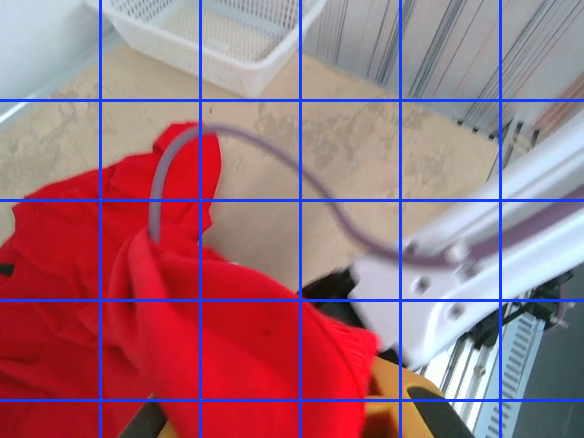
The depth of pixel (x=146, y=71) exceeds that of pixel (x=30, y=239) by 17.9 cm.
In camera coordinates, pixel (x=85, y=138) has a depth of 56.8 cm.
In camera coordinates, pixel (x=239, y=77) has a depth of 55.8 cm.
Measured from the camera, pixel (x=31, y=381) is 38.3 cm away.
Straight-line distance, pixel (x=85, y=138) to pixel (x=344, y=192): 42.3 cm.
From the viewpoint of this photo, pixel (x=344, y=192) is 54.4 cm away.
